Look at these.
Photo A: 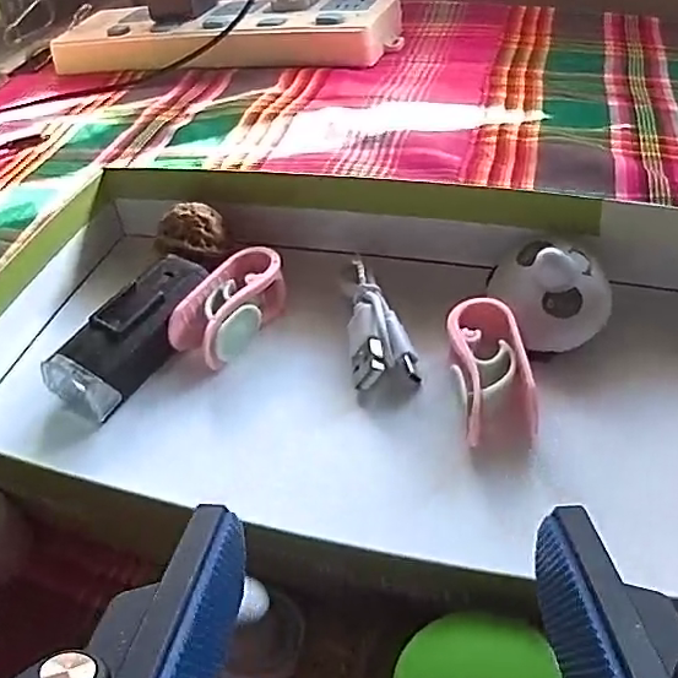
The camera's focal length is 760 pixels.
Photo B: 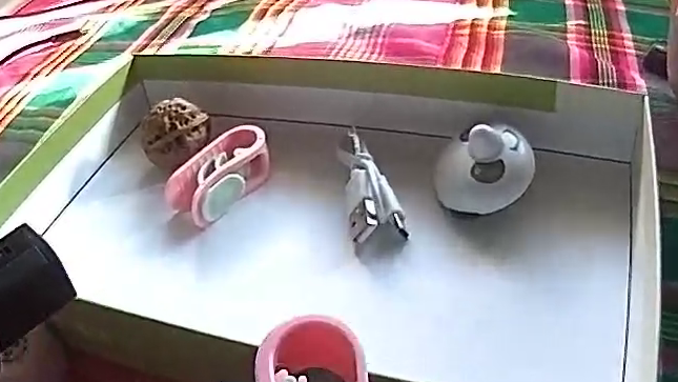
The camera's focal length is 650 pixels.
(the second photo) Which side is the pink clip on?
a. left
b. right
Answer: a
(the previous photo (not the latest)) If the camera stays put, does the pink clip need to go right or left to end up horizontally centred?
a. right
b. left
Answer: b
